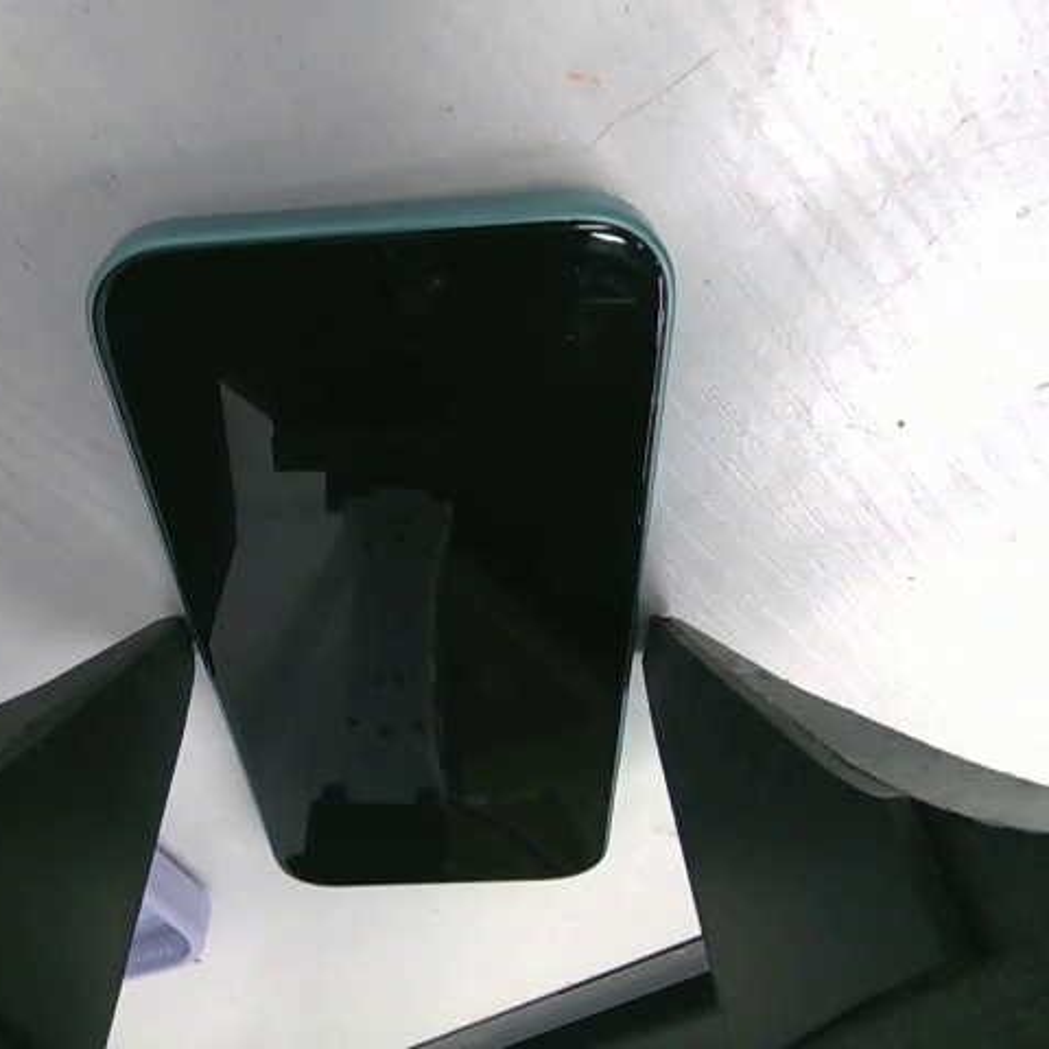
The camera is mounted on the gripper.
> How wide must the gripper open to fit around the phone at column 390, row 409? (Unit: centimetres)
6.9 centimetres
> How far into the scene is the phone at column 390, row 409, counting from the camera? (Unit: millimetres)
110 millimetres
